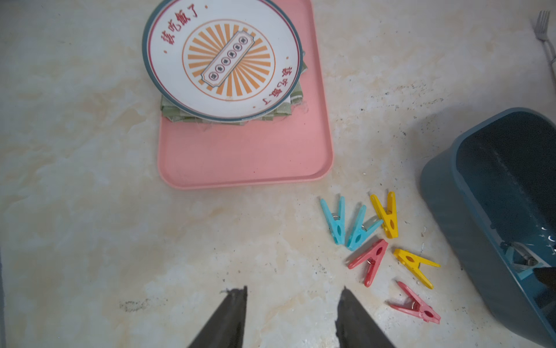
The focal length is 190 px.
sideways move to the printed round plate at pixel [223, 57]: 8.3 cm to the left.
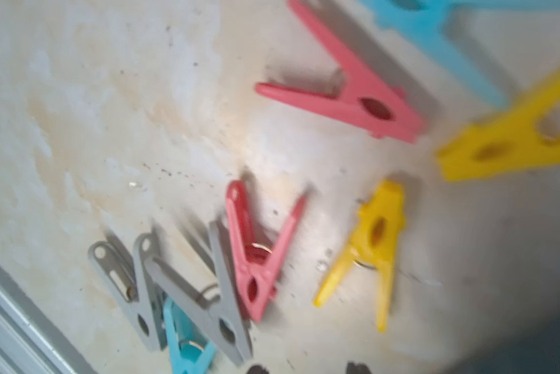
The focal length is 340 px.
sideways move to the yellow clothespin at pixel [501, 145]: 5.6 cm to the right.
